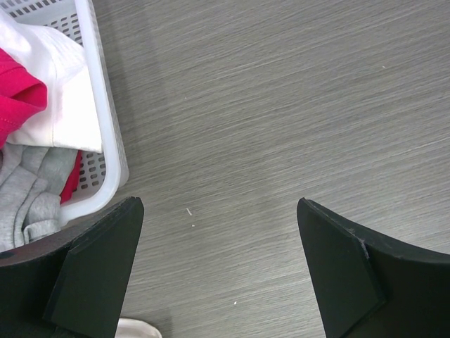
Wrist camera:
To push the white basket located at [102, 189] off the nearer of the photo's left and right edges, which side of it do I poke, left or right?
=> right
If the image were rotated by two quarter turns, would the cloth located at [50, 56] sit on the left or right?
=> right
If the image were rotated by four quarter turns, would the cloth located at [50, 56] sit on the right or left?
=> left
